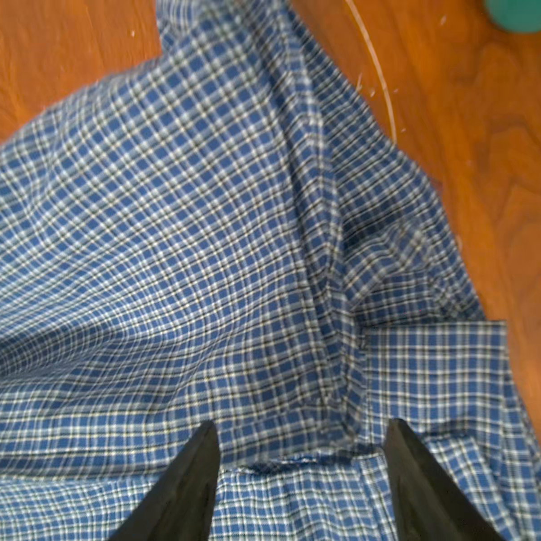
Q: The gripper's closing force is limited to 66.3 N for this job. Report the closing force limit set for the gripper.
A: 66.3 N
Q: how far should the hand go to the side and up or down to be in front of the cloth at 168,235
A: 2.2 inches left; 1.6 inches up
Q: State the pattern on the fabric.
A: Small checks
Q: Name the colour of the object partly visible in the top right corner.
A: Green
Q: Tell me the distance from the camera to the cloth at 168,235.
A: about 4.9 inches
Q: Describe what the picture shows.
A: A rumpled blue and white checked fabric item lies on a brown wooden surface, with two dark gripper fingers at the bottom edge and part of a green object in the top right corner.
